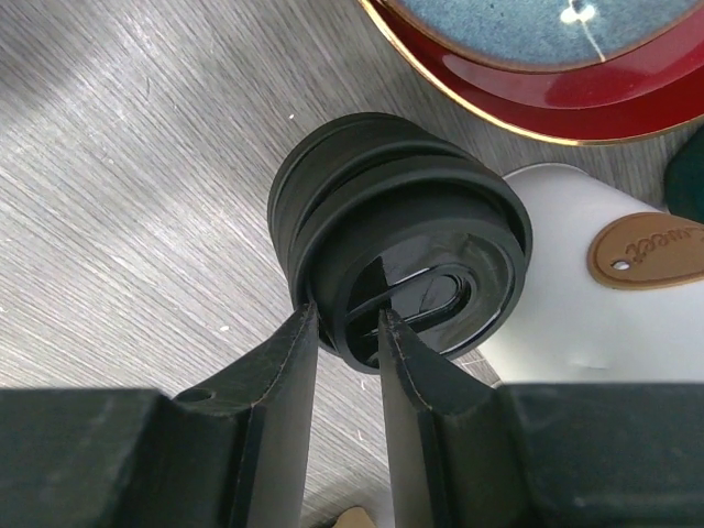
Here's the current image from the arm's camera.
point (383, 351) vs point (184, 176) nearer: point (383, 351)
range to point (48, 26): 13.6 centimeters
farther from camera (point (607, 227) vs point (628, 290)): point (607, 227)
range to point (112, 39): 14.2 centimeters
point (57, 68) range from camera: 14.2 centimeters
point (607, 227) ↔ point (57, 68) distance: 20.4 centimeters
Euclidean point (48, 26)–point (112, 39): 1.8 centimeters
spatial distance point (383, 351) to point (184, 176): 11.1 centimeters
